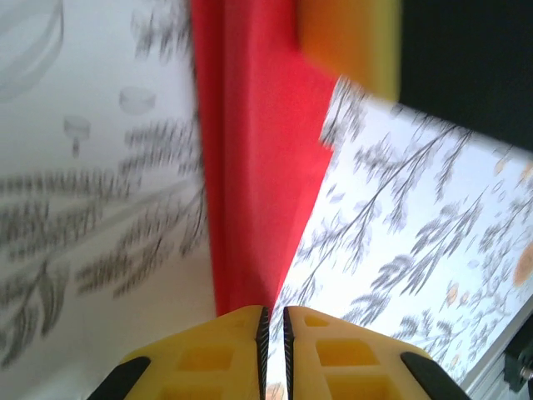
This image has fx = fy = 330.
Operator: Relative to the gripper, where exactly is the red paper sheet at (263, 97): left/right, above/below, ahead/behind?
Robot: Move 0.3 cm left, 5.9 cm up and 1.6 cm forward.
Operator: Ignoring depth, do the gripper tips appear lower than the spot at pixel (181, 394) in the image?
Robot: No.
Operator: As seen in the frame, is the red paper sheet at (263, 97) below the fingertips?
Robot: No.
